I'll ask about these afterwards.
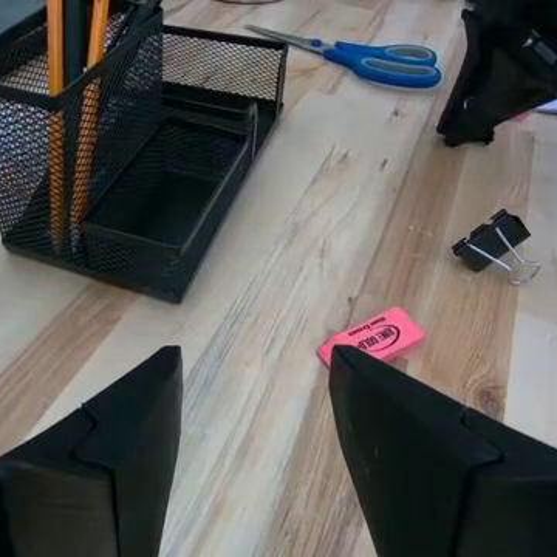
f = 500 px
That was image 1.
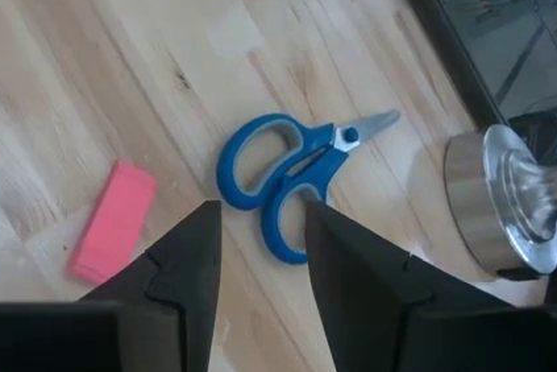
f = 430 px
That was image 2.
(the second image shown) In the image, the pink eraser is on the left.
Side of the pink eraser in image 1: right.
